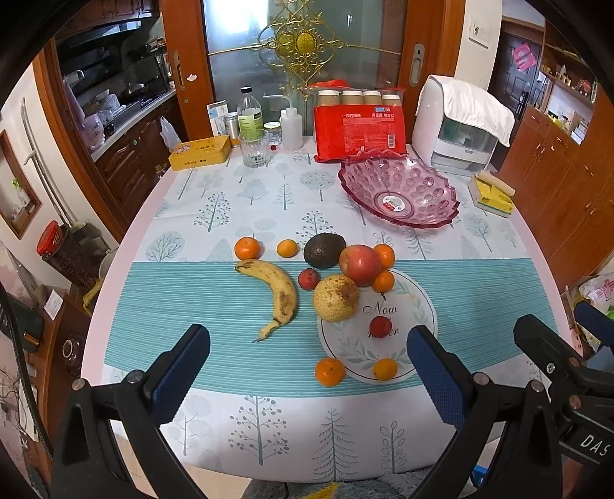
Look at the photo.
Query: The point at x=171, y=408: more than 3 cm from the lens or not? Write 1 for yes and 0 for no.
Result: 1
